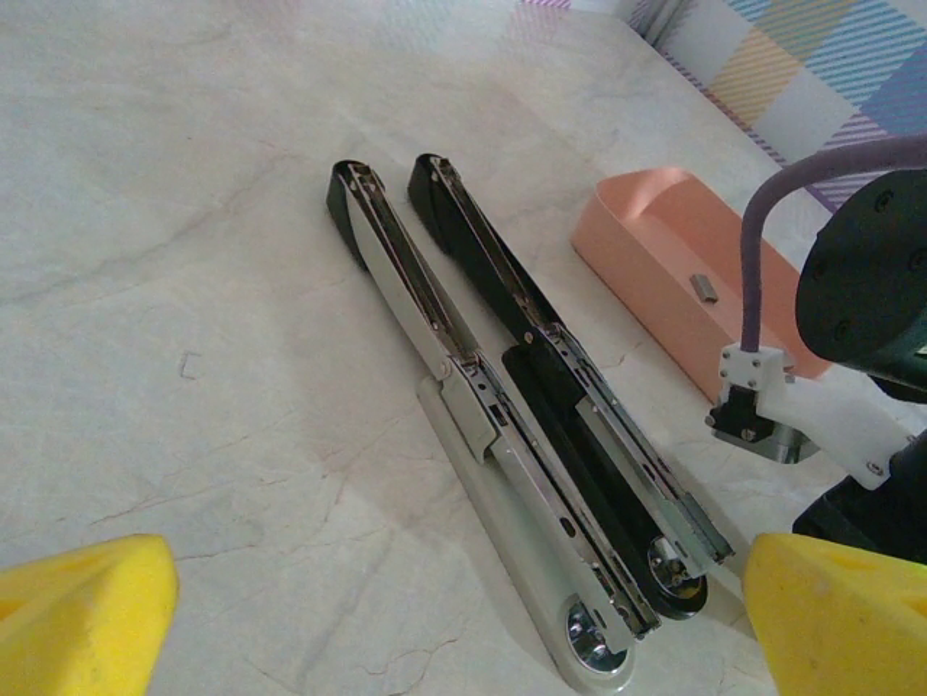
What's the along-axis gap between the gripper tips and the pink tray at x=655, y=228, in inches? Return JSON.
=> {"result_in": 15.1}
Left or right of the gripper: the pink tray? Return JSON.
=> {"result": "right"}
